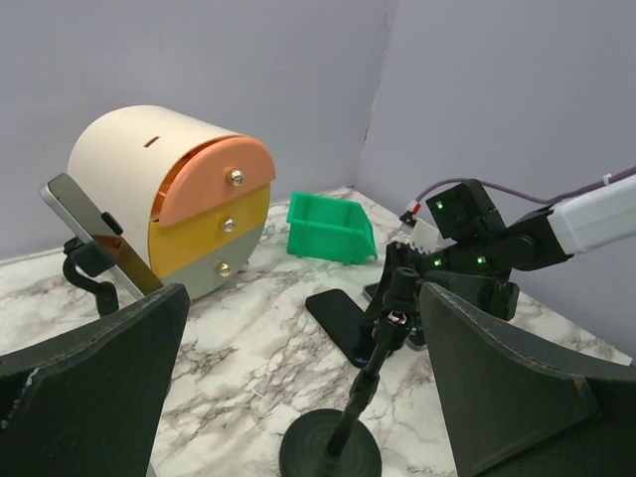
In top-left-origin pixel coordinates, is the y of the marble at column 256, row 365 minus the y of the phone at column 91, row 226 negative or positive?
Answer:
positive
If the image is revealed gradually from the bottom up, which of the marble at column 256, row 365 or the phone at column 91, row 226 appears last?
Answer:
the phone
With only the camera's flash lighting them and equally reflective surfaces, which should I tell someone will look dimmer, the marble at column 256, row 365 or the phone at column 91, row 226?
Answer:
the marble
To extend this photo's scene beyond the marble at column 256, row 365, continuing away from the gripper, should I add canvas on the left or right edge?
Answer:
left
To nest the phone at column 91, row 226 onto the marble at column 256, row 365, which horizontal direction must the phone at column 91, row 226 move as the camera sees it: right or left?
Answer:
right
